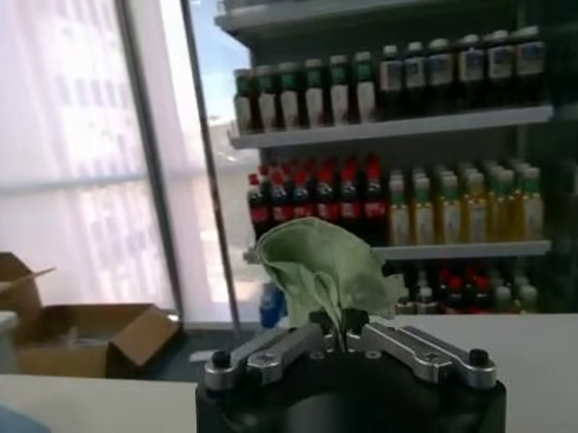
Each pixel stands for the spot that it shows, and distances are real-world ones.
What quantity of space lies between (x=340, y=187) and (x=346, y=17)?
498mm

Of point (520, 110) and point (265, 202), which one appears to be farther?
point (265, 202)

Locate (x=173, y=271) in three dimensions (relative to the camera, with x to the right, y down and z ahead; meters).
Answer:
(-0.595, 0.284, 2.053)

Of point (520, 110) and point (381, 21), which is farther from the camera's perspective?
point (381, 21)

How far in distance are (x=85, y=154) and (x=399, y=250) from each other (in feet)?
5.58

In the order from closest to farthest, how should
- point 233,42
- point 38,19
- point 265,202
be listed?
1. point 265,202
2. point 233,42
3. point 38,19

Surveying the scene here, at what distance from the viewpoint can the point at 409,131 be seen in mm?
1038

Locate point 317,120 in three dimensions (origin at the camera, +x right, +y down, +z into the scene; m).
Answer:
(0.084, -0.280, 1.139)

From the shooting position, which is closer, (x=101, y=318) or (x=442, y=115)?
(x=442, y=115)

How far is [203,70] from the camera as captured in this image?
1.69 meters

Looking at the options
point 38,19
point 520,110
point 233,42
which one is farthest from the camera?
point 38,19

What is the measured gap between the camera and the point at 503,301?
1.07 meters

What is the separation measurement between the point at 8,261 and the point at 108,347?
2.988 feet

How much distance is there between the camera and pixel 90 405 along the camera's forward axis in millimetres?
514

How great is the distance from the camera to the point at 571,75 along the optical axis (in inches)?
34.50

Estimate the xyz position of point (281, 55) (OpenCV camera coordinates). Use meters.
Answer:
(-0.024, -0.587, 1.432)

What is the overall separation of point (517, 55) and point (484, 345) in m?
0.83

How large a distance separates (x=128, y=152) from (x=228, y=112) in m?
0.62

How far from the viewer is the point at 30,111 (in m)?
2.06

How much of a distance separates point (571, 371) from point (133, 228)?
2008 mm

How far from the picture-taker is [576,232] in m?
0.93

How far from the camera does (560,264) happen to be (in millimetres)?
990

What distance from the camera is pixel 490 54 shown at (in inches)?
39.17
